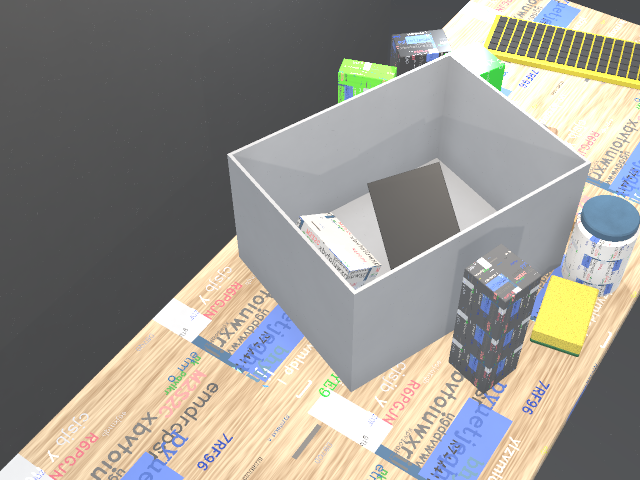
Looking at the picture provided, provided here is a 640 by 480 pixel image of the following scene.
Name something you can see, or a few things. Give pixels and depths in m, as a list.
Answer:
- box (493,317): 1.123 m
- sponge (564,316): 1.290 m

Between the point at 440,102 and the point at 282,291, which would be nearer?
the point at 282,291

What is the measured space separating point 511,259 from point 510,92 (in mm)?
629

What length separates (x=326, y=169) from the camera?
138.8 centimetres

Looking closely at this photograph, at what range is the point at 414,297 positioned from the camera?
3.854 feet

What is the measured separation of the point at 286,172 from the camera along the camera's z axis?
1336mm

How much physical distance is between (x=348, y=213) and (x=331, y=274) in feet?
1.193

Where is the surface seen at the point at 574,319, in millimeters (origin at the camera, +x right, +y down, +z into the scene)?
(365, 114, 1287)

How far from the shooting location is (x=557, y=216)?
1272 mm

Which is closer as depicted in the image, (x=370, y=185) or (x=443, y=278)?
(x=443, y=278)

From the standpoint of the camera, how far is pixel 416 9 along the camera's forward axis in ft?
10.997

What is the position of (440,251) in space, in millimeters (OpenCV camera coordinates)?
(152, 15, 1136)

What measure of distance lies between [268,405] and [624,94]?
2.999 ft

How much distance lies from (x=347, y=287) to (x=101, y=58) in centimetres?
58.3

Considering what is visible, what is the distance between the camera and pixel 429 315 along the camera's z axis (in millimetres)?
1234

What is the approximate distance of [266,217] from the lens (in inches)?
48.09

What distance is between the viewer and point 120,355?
129.0 centimetres

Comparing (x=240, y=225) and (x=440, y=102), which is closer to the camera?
(x=240, y=225)
